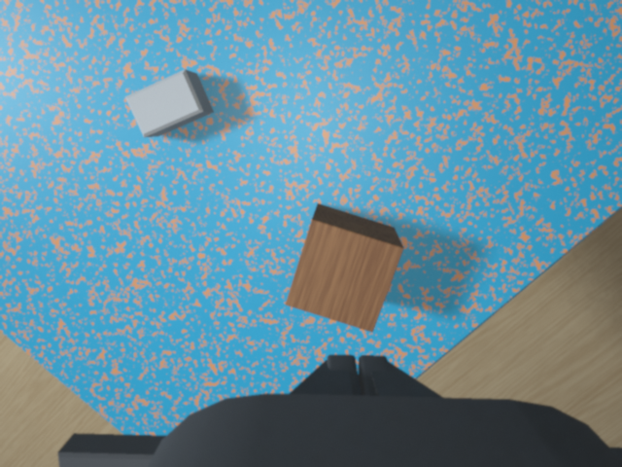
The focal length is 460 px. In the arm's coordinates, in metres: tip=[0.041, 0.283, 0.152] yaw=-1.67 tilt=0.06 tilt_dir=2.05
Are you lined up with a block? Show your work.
Block: pixel (345, 268)
Spot straight below the gripper: (352, 277)
Error right in the picture ≈ -0.003 m
Error up in the picture ≈ 0.004 m
Picture right, in the arm's axes = (cos(yaw), sin(yaw)) = (cos(-1.67), sin(-1.67)) = (-0.099, -0.995)
Picture up, in the arm's axes = (-sin(yaw), cos(yaw)) = (0.995, -0.099)
Move = error right * picture right + error up * picture up = -0.003 * (-0.099, -0.995) + 0.004 * (0.995, -0.099) = (0.004, 0.003) m
New position = tip + move = (0.041, 0.283) + (0.004, 0.003) = (0.045, 0.286) m
Distance to move = sqrt(0.004^2 + 0.003^2) = 0.005 m
Lined up (within 0.02 m)? 0.005 < 0.02, so yes
